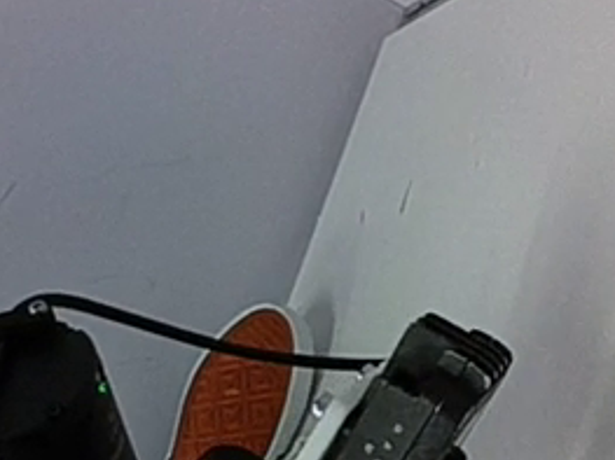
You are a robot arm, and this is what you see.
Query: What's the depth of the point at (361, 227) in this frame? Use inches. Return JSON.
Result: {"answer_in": 24.4}
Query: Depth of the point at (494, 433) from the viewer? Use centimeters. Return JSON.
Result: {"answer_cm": 36.6}
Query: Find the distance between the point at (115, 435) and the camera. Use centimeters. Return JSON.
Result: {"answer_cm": 22.4}
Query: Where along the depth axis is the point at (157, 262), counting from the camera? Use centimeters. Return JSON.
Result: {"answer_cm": 67.3}
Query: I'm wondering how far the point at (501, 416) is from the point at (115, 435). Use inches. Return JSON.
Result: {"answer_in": 8.2}
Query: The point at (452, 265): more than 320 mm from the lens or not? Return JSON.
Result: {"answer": true}
